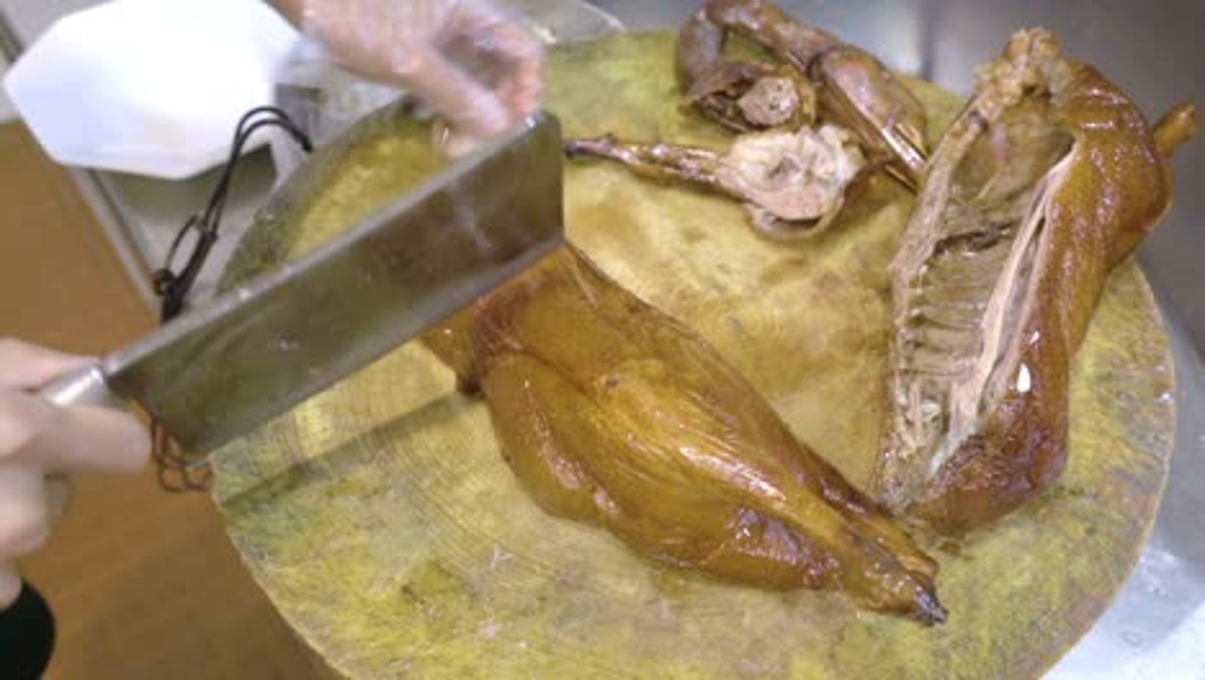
Q: Where along the depth axis is the cleaver, counting from the camera? Give it in centimetres. Digits only.
A: 68.3
